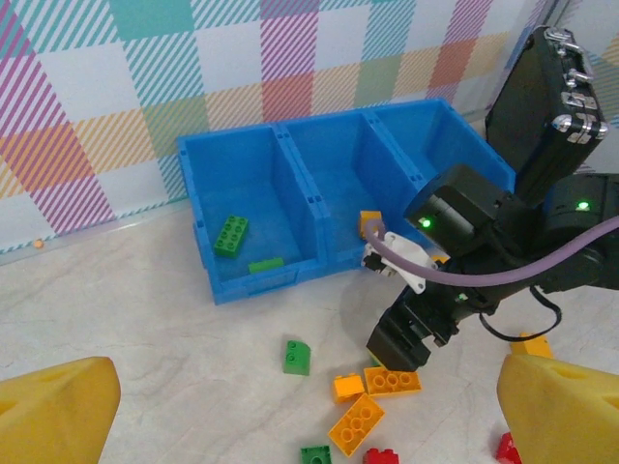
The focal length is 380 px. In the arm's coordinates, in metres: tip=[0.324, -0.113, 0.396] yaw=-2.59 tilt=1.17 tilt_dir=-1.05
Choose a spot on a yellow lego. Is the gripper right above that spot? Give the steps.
Yellow lego: pixel (364, 415)
Spot straight below the gripper: below the picture
Gap right in the picture ≈ 0.092 m
Gap up in the picture ≈ 0.089 m
Picture right, in the arm's axes = (cos(yaw), sin(yaw)) = (cos(-2.59), sin(-2.59)) = (-0.852, -0.524)
Picture up, in the arm's axes = (-sin(yaw), cos(yaw)) = (0.524, -0.852)
Move = gap right × picture right + gap up × picture up = 0.092 × (-0.852, -0.524) + 0.089 × (0.524, -0.852) = (-0.032, -0.124) m
Target = tip + move = (0.324, -0.113) + (-0.032, -0.124) = (0.292, -0.237) m
Distance to move = √((-0.032)² + (-0.124)²) = 0.128 m
Lined up (within 0.02 m)? 0.128 ≥ 0.02, so no
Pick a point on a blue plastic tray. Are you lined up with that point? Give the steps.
Blue plastic tray: pixel (302, 178)
Spot straight below the gripper: below the picture
Gap right in the picture ≈ 0.017 m
Gap up in the picture ≈ 0.359 m
Picture right, in the arm's axes = (cos(yaw), sin(yaw)) = (cos(-2.59), sin(-2.59)) = (-0.852, -0.524)
Picture up, in the arm's axes = (-sin(yaw), cos(yaw)) = (0.524, -0.852)
Move = gap right × picture right + gap up × picture up = 0.017 × (-0.852, -0.524) + 0.359 × (0.524, -0.852) = (0.174, -0.315) m
Target = tip + move = (0.324, -0.113) + (0.174, -0.315) = (0.498, -0.428) m
Distance to move = √(0.174² + (-0.315)²) = 0.360 m
Lined up (within 0.02 m)? 0.360 ≥ 0.02, so no
